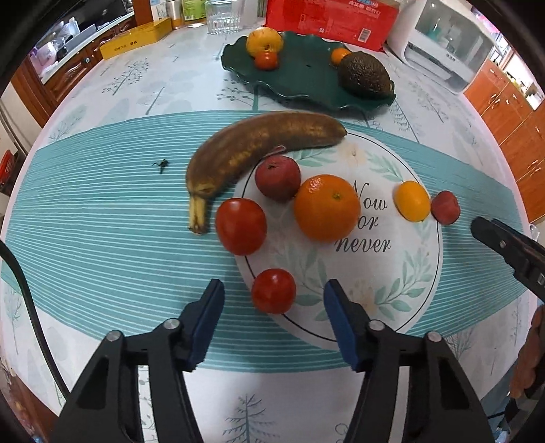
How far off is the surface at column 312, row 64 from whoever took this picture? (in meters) 0.228
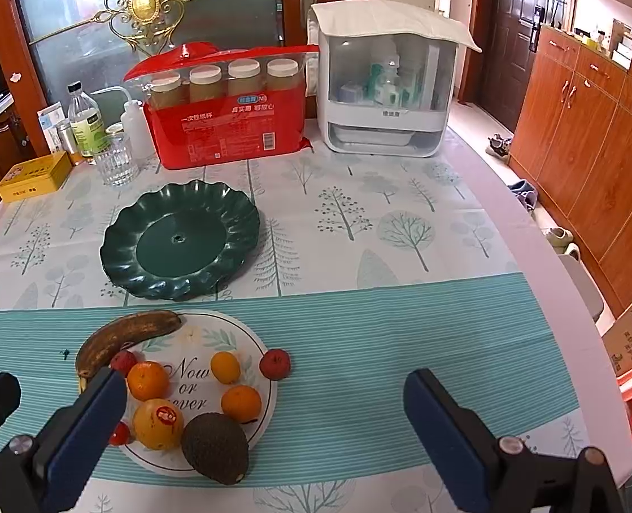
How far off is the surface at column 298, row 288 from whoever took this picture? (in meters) 0.441
